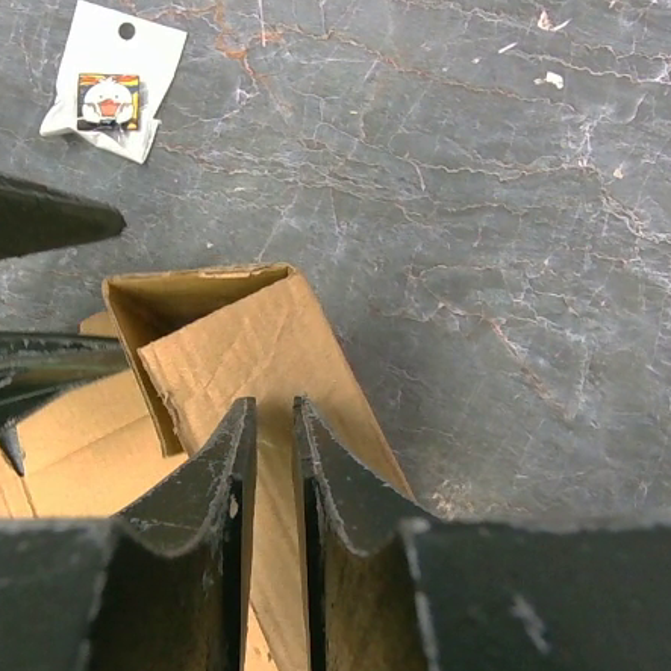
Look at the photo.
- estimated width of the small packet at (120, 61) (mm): 49
